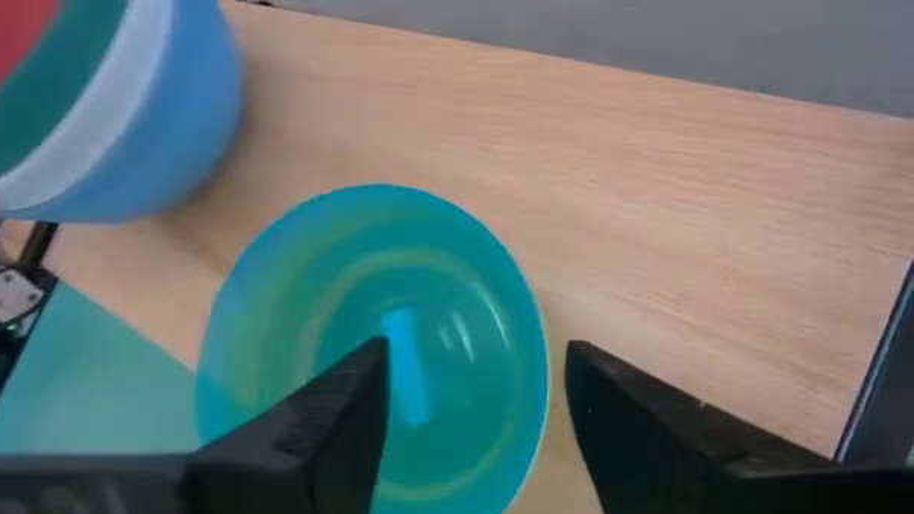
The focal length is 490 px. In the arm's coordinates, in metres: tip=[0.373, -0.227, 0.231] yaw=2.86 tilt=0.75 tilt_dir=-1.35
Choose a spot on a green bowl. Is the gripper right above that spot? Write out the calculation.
Green bowl: at (2, 131)
Spot straight below the gripper: (556, 383)
Error right in the picture ≈ -0.170 m
Error up in the picture ≈ 0.087 m
Picture right, in the arm's axes = (cos(yaw), sin(yaw)) = (cos(2.86), sin(2.86)) = (-0.961, 0.278)
Picture up, in the arm's axes = (-sin(yaw), cos(yaw)) = (-0.278, -0.961)
Move = error right * picture right + error up * picture up = -0.170 * (-0.961, 0.278) + 0.087 * (-0.278, -0.961) = (0.139, -0.131) m
Goal = tip + move = (0.373, -0.227) + (0.139, -0.131) = (0.512, -0.358) m
Length of the move = sqrt(0.139^2 + (-0.131)^2) = 0.191 m
Lined up (within 0.02 m)? 0.191 >= 0.02, so no
